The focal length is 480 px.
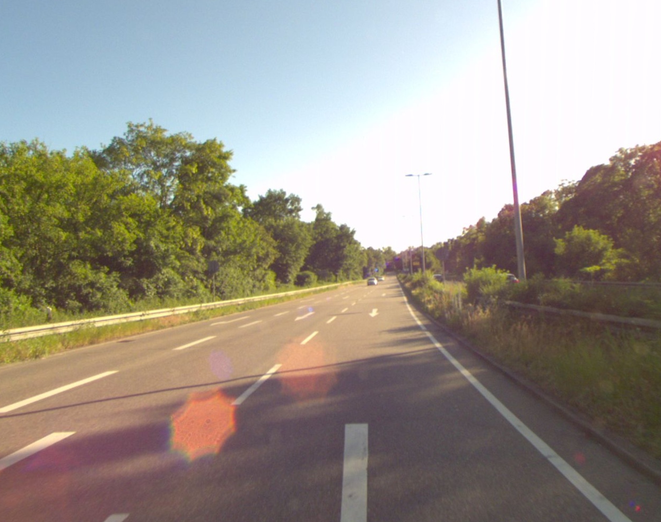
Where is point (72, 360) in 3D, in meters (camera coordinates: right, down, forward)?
(-6.70, 2.63, 12.90)

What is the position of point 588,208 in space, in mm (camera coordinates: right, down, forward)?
(38185, -7688, 69736)

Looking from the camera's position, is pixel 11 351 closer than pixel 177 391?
No

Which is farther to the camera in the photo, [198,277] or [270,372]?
[198,277]

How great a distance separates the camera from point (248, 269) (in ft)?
157

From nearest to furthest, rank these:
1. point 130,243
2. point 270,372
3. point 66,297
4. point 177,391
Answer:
point 177,391 → point 270,372 → point 66,297 → point 130,243

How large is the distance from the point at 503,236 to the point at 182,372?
68.6 m

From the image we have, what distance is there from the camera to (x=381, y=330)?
15096 mm

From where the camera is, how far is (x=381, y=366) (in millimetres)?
9049

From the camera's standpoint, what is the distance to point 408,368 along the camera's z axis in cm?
879

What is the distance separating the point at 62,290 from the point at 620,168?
219 feet

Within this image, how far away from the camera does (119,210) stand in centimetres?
2815

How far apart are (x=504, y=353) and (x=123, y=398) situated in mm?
6567

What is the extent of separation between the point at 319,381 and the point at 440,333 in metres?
6.50

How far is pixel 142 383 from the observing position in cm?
876

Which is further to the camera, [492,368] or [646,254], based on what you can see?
[646,254]

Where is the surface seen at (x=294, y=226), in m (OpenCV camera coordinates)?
(-4.34, -4.16, 61.46)

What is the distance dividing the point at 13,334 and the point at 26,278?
10636 mm

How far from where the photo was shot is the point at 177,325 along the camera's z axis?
20.8m

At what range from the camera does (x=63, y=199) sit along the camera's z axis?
24213mm

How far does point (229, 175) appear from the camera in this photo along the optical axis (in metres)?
41.9

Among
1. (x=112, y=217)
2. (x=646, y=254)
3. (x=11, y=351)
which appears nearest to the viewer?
(x=11, y=351)

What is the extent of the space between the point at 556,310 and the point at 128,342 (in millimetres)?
13454
